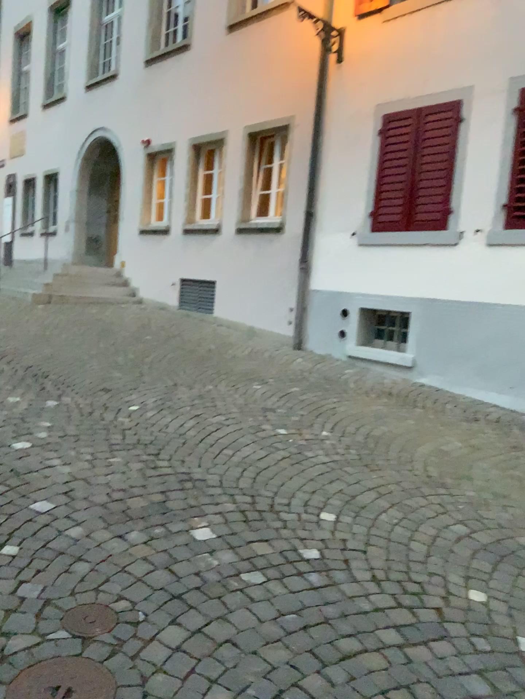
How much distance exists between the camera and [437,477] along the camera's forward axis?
3723 mm

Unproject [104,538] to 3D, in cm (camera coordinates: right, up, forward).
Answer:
(-68, -84, 250)

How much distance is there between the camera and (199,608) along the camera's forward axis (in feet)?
6.93

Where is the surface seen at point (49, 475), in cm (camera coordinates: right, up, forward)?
(-111, -70, 303)

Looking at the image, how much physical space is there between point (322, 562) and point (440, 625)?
0.54m

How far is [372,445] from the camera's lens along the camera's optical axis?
423 centimetres

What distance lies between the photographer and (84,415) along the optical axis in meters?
4.11

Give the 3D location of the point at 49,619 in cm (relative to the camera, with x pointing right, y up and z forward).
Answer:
(-71, -94, 195)

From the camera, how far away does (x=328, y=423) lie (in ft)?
15.2

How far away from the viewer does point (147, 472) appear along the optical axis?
3.27 metres

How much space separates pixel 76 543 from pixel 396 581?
1.36 metres

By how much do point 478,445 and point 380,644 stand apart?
270 centimetres

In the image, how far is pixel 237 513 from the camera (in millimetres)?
2922

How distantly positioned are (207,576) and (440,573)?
1051 millimetres

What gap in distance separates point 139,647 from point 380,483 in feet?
6.57

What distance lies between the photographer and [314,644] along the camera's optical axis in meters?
2.01

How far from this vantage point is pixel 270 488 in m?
3.29
